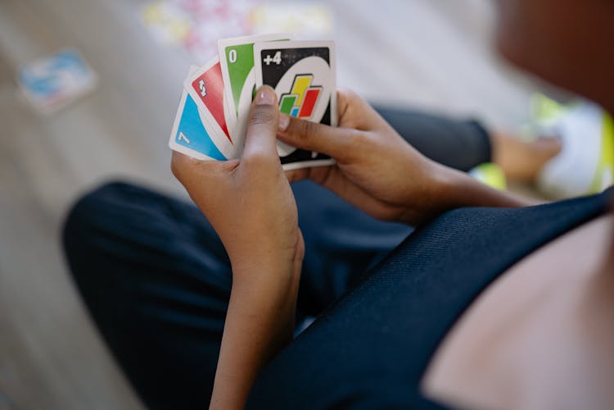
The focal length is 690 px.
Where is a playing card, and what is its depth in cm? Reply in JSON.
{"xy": [300, 88], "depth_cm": 46.2}
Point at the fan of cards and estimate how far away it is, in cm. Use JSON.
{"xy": [239, 85], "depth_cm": 44.5}
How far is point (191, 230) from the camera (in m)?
0.559
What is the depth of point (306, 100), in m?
0.467
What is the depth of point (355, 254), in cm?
53.7
